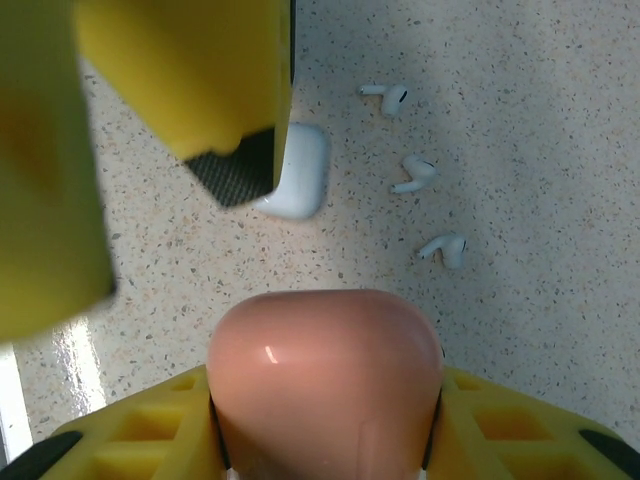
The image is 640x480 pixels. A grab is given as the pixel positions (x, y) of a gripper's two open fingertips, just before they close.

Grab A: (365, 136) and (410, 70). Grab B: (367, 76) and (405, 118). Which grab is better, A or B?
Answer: A

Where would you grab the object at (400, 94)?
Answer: [[364, 110], [407, 84]]

